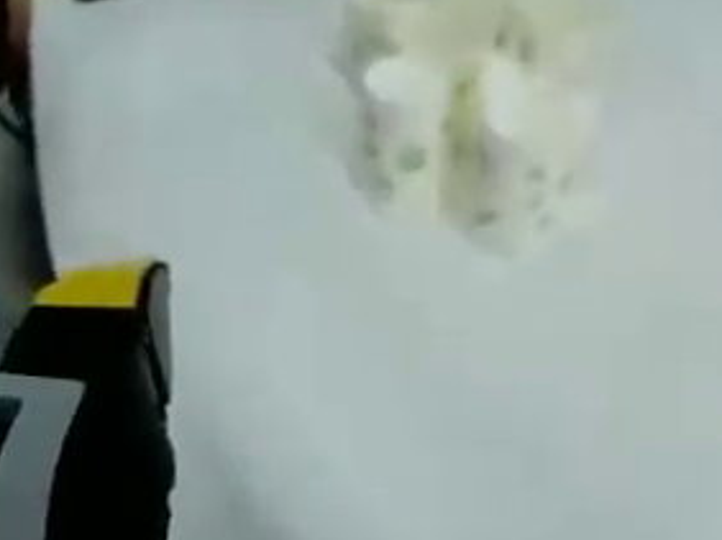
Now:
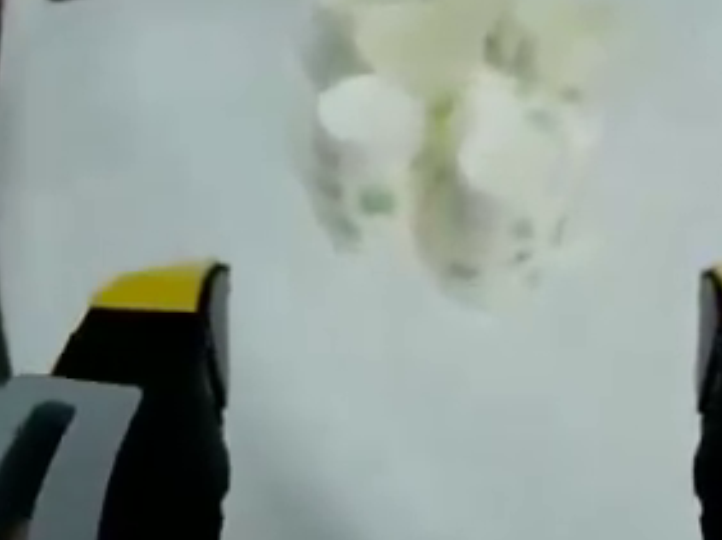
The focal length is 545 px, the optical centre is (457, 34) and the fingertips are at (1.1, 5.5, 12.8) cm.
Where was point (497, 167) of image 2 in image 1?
[511, 135]
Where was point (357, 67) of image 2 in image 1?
[389, 50]
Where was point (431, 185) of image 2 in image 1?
[453, 152]
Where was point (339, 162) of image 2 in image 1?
[378, 126]
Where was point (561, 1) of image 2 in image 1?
[562, 4]
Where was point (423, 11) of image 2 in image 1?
[441, 8]
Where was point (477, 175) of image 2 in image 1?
[493, 141]
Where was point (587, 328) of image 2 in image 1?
[593, 279]
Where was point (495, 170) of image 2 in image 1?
[509, 137]
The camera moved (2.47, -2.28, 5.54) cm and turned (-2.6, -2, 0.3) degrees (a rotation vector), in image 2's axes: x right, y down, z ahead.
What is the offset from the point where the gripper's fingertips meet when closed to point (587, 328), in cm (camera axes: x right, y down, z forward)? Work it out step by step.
Match in image 1: (593, 279)
Lens distortion: too large to triangulate
Estimated depth ≈ 24.3 cm
Right of the camera ≈ 6.6 cm
Down from the camera ≈ 15.0 cm
From the fingertips = (right, down, depth) - fingertips = (6.6, 15.0, 24.3) - (1.1, 5.5, 12.8) = (5.5, 9.5, 11.5) cm
Between the fingers? no
